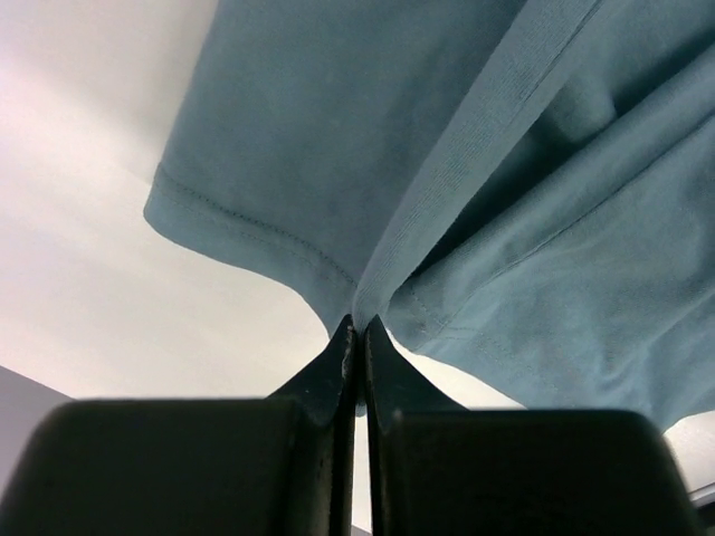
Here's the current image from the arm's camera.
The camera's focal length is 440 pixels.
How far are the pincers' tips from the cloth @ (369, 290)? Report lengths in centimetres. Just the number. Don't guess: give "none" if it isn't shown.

1.2

